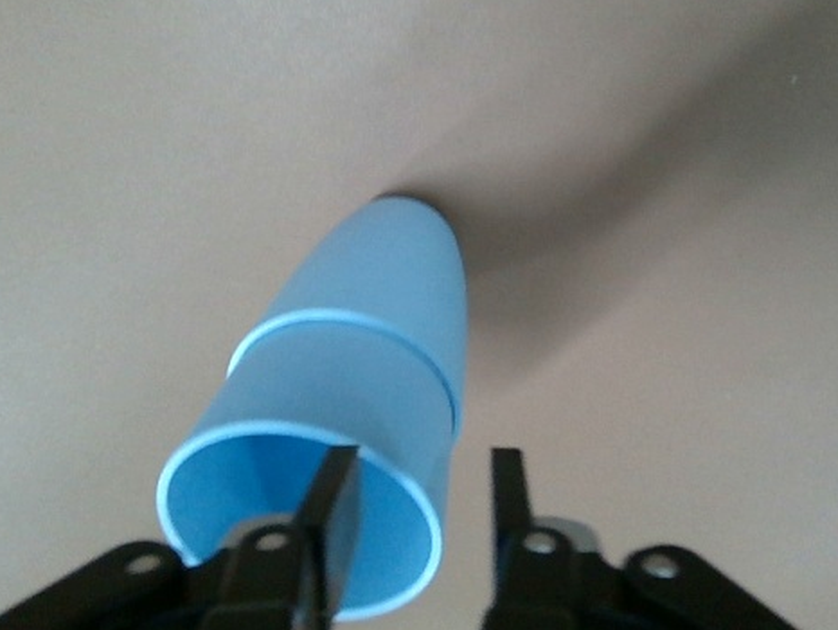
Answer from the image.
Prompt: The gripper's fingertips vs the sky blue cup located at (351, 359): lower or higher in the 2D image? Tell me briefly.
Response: In the 2D image, the gripper's fingertips appear lower than the sky blue cup located at (351, 359).

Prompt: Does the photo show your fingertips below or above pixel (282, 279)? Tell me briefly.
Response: In the photo, the fingertips are below pixel (282, 279).

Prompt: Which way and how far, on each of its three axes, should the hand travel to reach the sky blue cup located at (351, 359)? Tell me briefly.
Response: It needs 0.9 inches to the left, 1.0 inches up and 1.0 inches forward.

